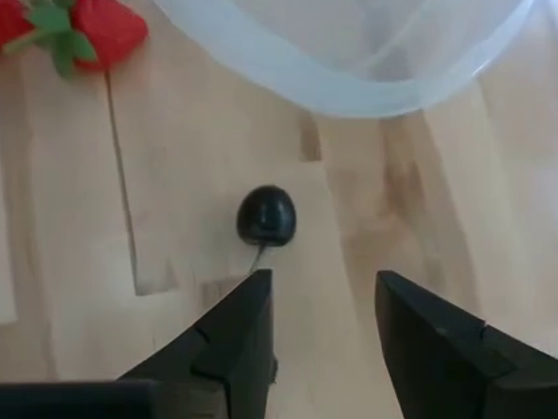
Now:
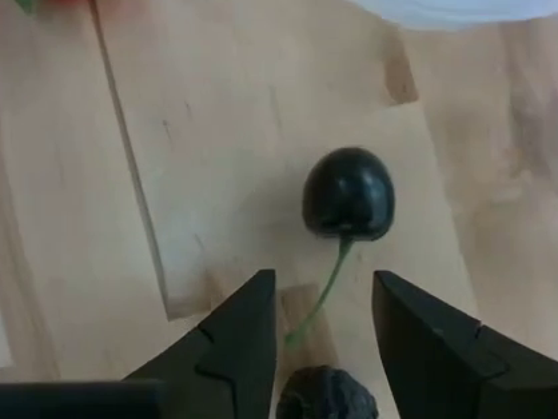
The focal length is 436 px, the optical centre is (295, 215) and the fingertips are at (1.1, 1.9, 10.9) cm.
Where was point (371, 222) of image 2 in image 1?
[279, 235]
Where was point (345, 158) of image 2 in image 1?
[266, 191]
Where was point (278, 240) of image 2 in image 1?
[217, 243]
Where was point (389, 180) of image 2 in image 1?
[293, 208]
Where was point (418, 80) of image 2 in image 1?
[322, 147]
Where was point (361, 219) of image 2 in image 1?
[273, 233]
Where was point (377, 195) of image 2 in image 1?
[285, 218]
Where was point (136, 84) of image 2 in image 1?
[131, 133]
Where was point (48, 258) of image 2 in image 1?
[54, 243]
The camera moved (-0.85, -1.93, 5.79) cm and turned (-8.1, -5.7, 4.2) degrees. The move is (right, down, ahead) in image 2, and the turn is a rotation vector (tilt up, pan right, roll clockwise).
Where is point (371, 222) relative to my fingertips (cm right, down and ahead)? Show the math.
In image 1: (279, 235)
Lens distortion: small
Without the rotation = (279, 235) rotated by (8.1, 5.7, -4.2) degrees = (322, 173)
Disparity in x = 322 - 371 = -49 px
Pixels from centre = 322 - 295 = 27 px
Depth = (focal length * move right - pixels from centre * move ahead) / disparity = (436 * (-0.85) - 27 * 5.79) / (-49) = (-370.6 - 156.33) / (-49) = -526.93 / (-49) = 10.8 cm
Right of the camera = (x - centre x) * depth / focal length = (371 - 295) * 10.8 / 436 = 1.9 cm
Down from the camera = (y - centre y) * depth / focal length = (222 - 215) * 10.8 / 436 = 0.2 cm
Offset = (right, down, depth) - fingertips = (1.9, 0.2, 10.8) - (1.1, 1.9, 10.9) = (0.8, -1.7, -0.1) cm
Between the fingers? maybe
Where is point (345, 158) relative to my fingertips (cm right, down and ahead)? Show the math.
In image 1: (266, 191)
Lens distortion: small
Without the rotation = (266, 191) rotated by (8.1, 5.7, -4.2) degrees = (305, 129)
Disparity in x = 305 - 345 = -40 px
Pixels from centre = 305 - 295 = 10 px
Depth = (focal length * move right - pixels from centre * move ahead) / disparity = (436 * (-0.85) - 10 * 5.79) / (-40) = (-370.6 - 57.9) / (-40) = -428.5 / (-40) = 10.7 cm
Right of the camera = (x - centre x) * depth / focal length = (345 - 295) * 10.7 / 436 = 1.2 cm
Down from the camera = (y - centre y) * depth / focal length = (158 - 215) * 10.7 / 436 = -1.4 cm
Offset = (right, down, depth) - fingertips = (1.2, -1.4, 10.7) - (1.1, 1.9, 10.9) = (0.1, -3.3, -0.2) cm
Between the fingers? no
